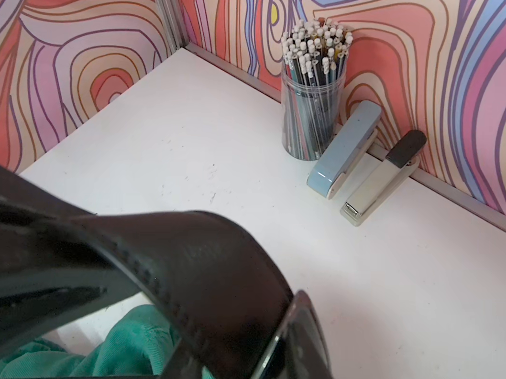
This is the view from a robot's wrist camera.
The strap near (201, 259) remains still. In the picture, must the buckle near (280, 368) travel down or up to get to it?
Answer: up
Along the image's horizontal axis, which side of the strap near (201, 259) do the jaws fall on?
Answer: right
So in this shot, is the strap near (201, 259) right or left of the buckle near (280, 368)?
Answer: left
